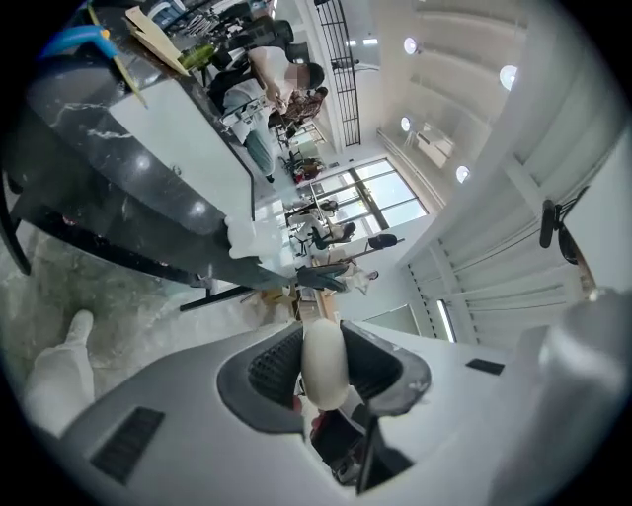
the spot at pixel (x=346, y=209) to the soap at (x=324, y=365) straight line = 553 centimeters
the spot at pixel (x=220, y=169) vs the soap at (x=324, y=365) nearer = The soap at (x=324, y=365)
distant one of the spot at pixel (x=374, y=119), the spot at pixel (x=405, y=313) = The spot at pixel (x=374, y=119)
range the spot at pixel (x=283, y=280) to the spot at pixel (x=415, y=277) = 433 centimeters
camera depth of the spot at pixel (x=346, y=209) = 529 centimeters
